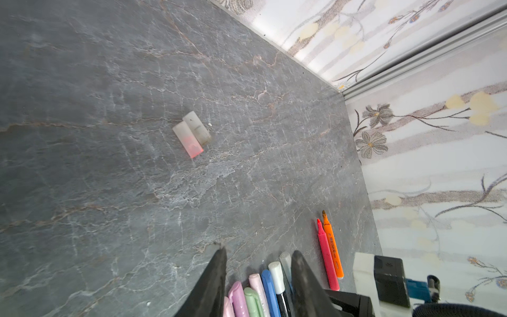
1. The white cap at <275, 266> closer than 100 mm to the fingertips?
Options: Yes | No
No
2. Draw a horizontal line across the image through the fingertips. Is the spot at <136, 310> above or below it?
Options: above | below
below
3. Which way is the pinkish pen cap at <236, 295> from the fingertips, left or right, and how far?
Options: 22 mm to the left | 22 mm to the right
22 mm to the left
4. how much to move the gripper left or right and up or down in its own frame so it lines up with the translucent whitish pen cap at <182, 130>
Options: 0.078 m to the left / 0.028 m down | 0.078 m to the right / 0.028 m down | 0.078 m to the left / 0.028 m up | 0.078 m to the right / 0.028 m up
0.078 m to the left / 0.028 m up
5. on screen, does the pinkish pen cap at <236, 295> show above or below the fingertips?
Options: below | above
below
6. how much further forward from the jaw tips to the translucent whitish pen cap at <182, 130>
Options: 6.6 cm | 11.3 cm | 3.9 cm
11.3 cm
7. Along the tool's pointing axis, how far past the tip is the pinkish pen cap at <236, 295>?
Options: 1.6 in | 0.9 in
1.6 in
